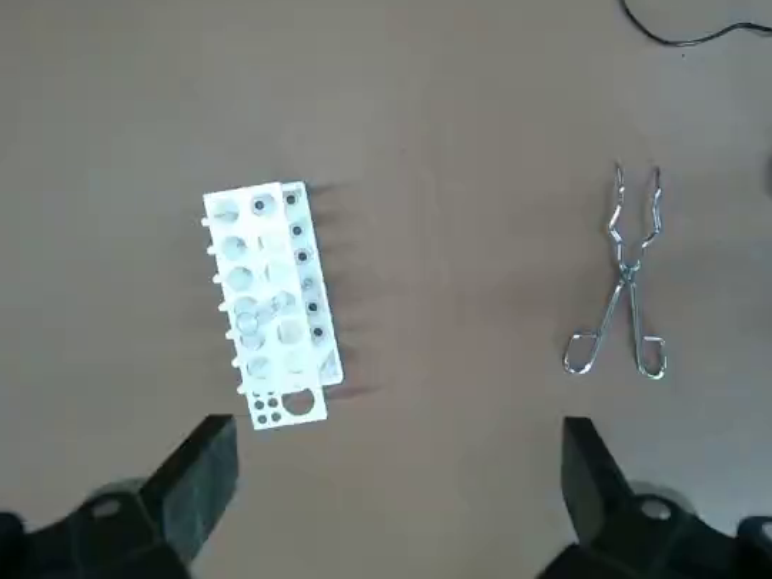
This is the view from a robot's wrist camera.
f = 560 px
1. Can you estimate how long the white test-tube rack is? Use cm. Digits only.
22.1
